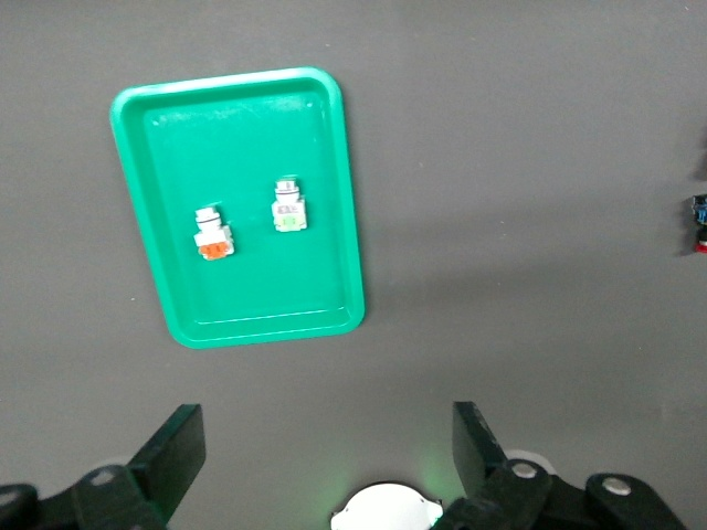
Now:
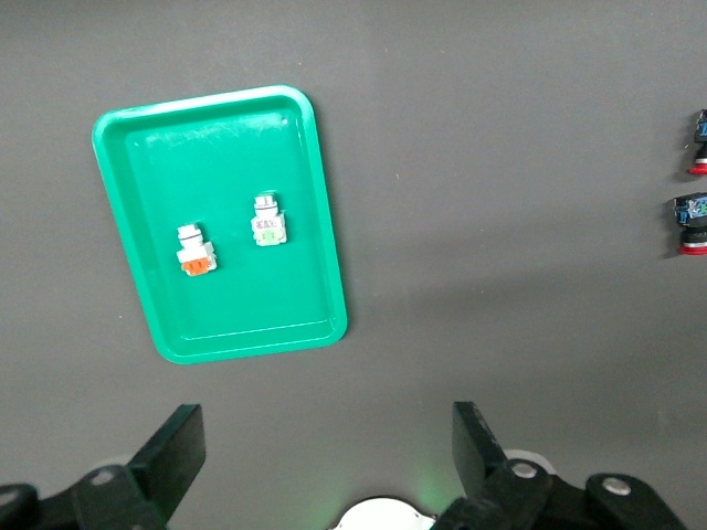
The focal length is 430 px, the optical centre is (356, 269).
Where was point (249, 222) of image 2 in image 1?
[269, 207]
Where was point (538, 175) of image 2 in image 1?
[561, 168]
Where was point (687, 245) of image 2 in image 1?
[703, 243]
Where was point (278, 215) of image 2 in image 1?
[300, 201]
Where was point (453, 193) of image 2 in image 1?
[476, 184]
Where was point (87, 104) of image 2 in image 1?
[105, 79]
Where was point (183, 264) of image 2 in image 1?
[201, 247]
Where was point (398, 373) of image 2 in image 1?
[411, 362]
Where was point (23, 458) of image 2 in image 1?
[30, 439]
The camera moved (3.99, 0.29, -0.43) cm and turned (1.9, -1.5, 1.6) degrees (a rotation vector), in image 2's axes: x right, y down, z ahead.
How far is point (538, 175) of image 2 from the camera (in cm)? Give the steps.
Match in image 1: (561, 168)
Lens distortion: small
Without the rotation = (561, 168) rotated by (-1.9, 1.5, -1.6) degrees = (571, 176)
Parallax in x = 571 - 538 = 33 px
Pixels from centre = 571 - 356 = 215 px
Depth = (focal length * move right - pixels from centre * move ahead) / parallax = (430 * 3.99 - 215 * (-0.43)) / 33 = (1715.7 - (-92.45)) / 33 = 1808.15 / 33 = 54.8 cm
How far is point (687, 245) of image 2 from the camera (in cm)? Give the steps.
Match in image 1: (703, 243)
Lens distortion: small
Without the rotation = (703, 243) rotated by (-1.9, 1.5, -1.6) degrees = (721, 247)
Parallax in x = 721 - 687 = 34 px
Pixels from centre = 721 - 356 = 365 px
Depth = (focal length * move right - pixels from centre * move ahead) / parallax = (430 * 3.99 - 365 * (-0.43)) / 34 = (1715.7 - (-156.95)) / 34 = 1872.65 / 34 = 55.1 cm
